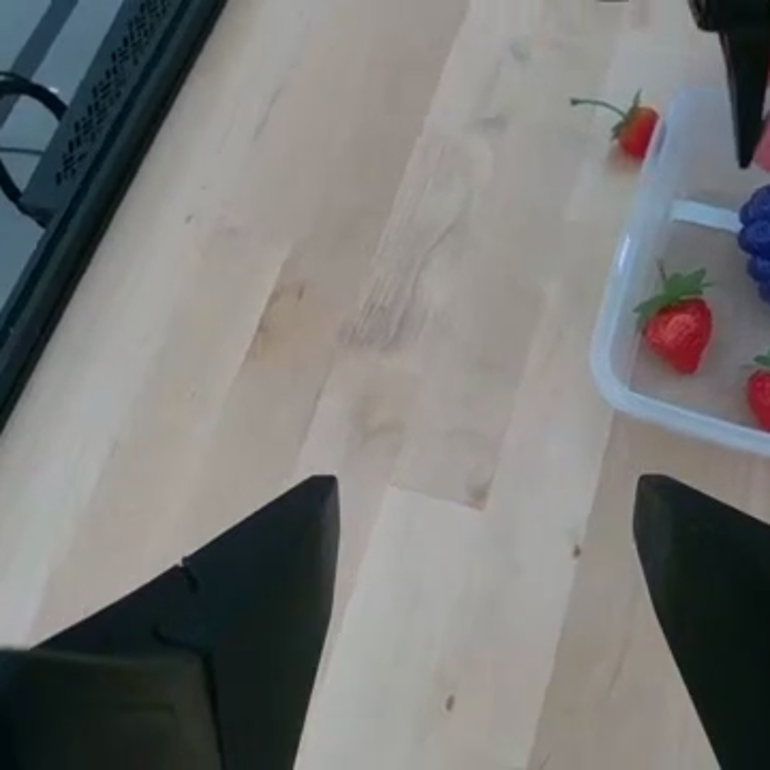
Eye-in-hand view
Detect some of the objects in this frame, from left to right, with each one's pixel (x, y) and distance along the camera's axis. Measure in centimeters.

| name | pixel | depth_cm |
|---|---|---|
| red strawberry | [636, 127] | 36.8 |
| red strawberry | [676, 324] | 31.2 |

